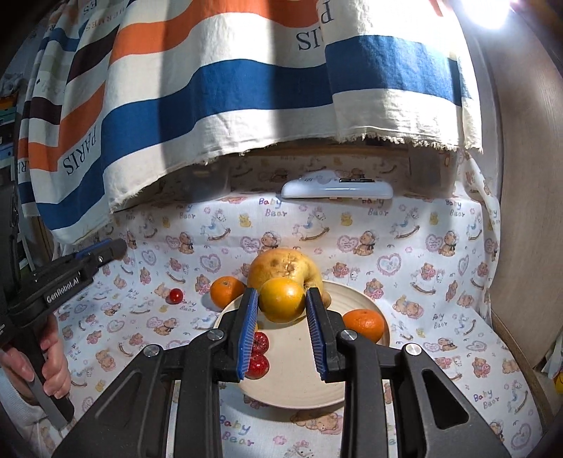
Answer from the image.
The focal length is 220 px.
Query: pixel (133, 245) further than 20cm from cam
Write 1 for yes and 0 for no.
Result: 1
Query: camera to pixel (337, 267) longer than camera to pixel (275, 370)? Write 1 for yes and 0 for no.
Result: 1
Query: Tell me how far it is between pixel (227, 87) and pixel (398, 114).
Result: 17.4cm
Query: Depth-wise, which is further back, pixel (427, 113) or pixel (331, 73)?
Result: pixel (331, 73)
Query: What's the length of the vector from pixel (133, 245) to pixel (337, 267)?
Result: 35.5cm
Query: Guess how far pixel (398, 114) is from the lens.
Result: 15.8cm
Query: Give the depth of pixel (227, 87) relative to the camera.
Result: 18.0cm
